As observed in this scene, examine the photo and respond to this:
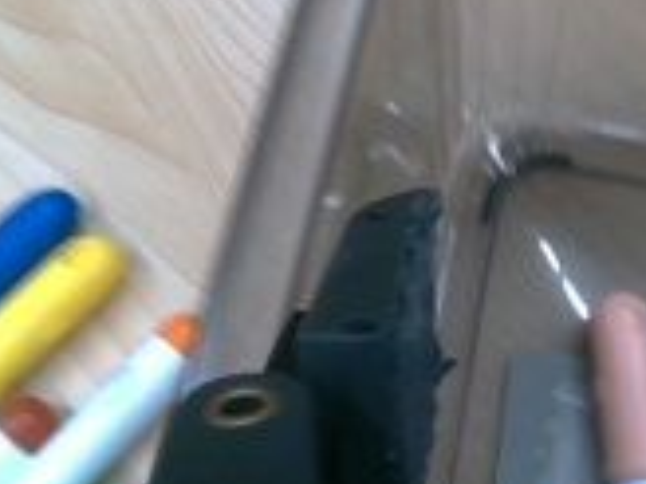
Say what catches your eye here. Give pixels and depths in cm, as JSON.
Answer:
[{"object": "peach cap", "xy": [632, 383], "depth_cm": 20.6}, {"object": "box wall", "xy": [340, 80], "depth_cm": 11.3}]

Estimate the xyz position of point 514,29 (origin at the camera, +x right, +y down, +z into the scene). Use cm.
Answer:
(5.0, -5.5, 21.5)

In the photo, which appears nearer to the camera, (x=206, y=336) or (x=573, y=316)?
(x=206, y=336)

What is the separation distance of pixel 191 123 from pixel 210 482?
204mm

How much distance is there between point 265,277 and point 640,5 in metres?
0.149

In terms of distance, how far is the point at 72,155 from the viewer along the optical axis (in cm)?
25.9

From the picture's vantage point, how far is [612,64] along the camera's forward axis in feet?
0.751

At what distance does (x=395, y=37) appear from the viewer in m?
0.135

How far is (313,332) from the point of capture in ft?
0.246

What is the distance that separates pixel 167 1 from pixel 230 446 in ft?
0.753

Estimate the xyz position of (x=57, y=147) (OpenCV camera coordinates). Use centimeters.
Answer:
(-7.2, -2.7, 26.1)

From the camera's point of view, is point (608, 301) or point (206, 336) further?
point (608, 301)

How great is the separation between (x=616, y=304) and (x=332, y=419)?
0.160 m

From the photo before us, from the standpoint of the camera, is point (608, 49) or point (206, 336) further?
point (608, 49)

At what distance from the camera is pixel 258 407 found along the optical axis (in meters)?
0.073

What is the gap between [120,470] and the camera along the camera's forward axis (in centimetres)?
22.7

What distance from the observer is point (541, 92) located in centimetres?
24.4

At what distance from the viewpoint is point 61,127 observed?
0.263m
